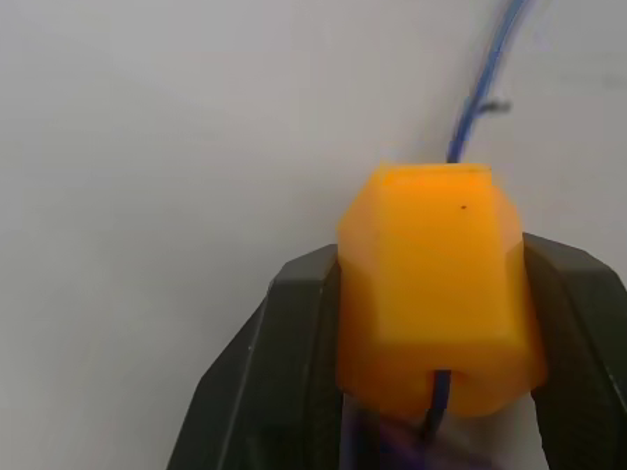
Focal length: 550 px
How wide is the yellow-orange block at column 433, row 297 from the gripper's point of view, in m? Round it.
0.03m.

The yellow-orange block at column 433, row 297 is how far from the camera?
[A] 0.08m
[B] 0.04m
A

